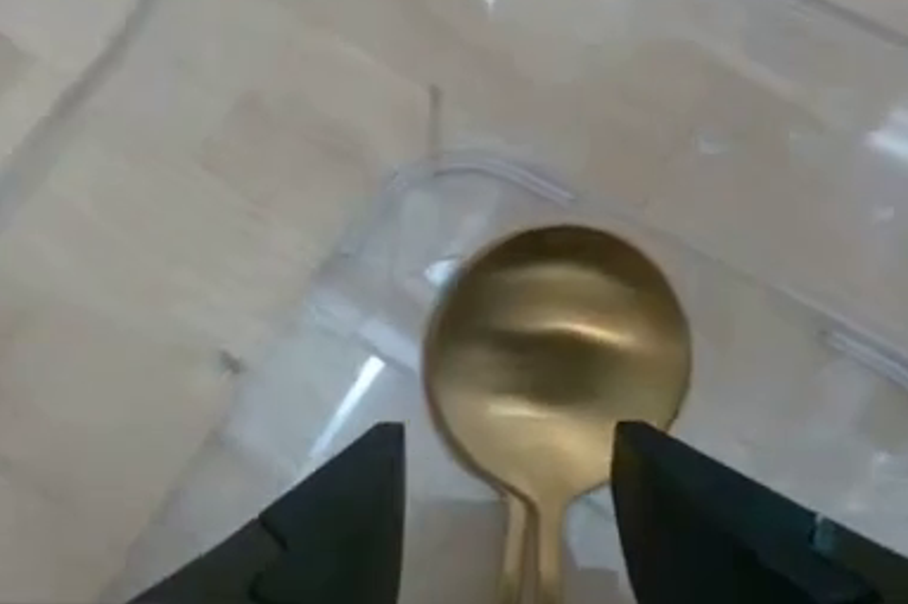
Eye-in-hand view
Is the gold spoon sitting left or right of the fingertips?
Right, as far as I can tell.

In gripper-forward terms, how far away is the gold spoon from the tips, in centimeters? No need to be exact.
About 4 cm.

